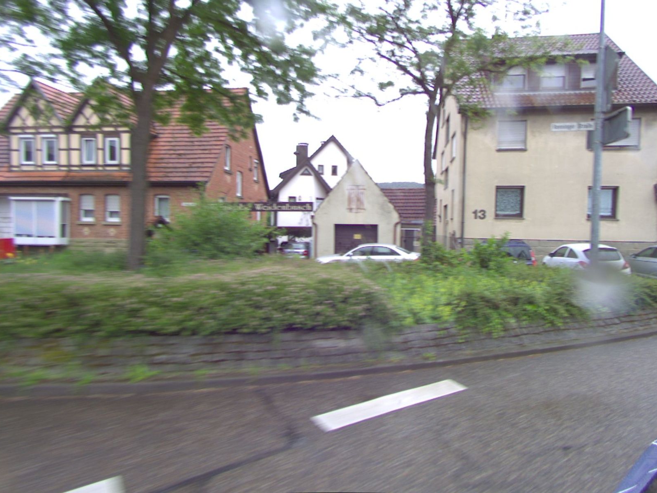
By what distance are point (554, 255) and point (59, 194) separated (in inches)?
901

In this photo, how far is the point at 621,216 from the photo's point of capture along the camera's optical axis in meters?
16.8

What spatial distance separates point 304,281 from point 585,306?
434cm

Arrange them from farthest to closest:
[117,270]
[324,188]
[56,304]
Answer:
[324,188], [117,270], [56,304]

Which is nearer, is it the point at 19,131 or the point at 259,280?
the point at 259,280

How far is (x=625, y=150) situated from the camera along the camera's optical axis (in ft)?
54.6

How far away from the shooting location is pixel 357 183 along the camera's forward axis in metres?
18.7

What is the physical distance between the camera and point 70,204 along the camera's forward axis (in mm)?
21158

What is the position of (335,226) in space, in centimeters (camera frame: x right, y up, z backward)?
(36, 90, -1923)

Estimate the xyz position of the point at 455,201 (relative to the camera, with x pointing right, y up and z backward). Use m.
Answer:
(6.06, 2.08, -19.18)

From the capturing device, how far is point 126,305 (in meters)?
4.20

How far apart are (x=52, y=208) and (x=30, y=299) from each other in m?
19.7

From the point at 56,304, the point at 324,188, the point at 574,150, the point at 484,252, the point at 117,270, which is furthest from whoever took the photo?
the point at 324,188

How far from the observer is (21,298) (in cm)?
419

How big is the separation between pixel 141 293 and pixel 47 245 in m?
20.5

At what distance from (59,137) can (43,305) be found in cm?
2111

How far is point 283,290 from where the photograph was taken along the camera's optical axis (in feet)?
14.8

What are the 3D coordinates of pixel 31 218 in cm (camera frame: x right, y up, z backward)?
(-1486, 134, -2082)

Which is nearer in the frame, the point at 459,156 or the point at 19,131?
the point at 459,156

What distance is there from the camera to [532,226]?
17426 mm

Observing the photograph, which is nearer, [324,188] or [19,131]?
[19,131]

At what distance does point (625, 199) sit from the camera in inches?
659

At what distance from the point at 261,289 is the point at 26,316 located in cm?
233
